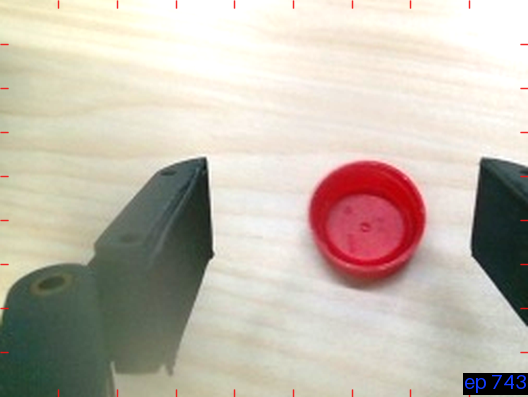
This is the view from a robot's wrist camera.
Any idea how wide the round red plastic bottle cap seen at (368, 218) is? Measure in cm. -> 3.3 cm.
